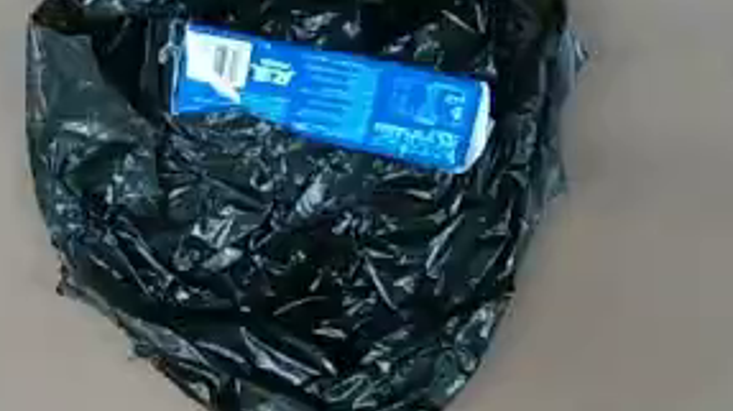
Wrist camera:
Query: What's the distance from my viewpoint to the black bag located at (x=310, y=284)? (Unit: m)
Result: approx. 0.657m
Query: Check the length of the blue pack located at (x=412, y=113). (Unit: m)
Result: approx. 0.186m
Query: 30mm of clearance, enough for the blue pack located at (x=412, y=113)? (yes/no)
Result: no
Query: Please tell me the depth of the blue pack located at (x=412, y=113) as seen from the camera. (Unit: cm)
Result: approx. 57.5cm
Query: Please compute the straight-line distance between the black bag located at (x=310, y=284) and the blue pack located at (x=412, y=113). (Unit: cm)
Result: approx. 15.0cm
